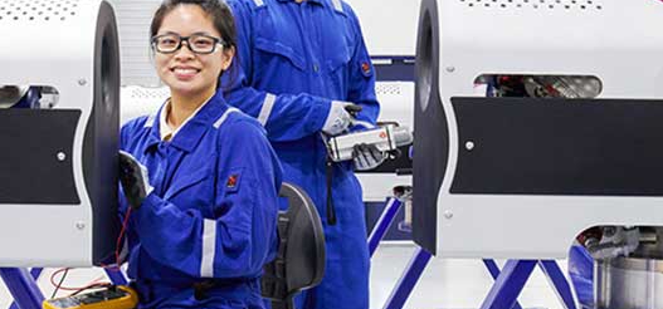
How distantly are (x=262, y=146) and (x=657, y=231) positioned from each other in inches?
35.6

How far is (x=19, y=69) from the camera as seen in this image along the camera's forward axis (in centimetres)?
199

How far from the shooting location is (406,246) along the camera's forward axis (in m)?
9.71

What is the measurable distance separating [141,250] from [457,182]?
62 centimetres

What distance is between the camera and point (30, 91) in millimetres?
2160

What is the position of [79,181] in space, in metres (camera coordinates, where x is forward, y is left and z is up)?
(1.98, 0.46, -0.05)

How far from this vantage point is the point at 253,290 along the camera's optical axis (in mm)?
2057

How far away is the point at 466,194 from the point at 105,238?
27.4 inches

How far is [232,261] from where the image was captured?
6.43ft

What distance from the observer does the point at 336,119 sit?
275 cm

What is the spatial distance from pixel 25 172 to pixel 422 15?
0.88 m

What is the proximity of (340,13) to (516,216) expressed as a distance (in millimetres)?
1121

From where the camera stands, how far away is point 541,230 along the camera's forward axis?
83.6 inches

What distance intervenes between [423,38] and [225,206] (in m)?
0.60

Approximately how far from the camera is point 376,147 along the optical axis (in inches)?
109

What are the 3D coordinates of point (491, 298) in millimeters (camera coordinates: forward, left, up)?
(2578, -375, -340)

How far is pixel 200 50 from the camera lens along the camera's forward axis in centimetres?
210

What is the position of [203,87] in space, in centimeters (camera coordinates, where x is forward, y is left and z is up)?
(213, 25, 13)
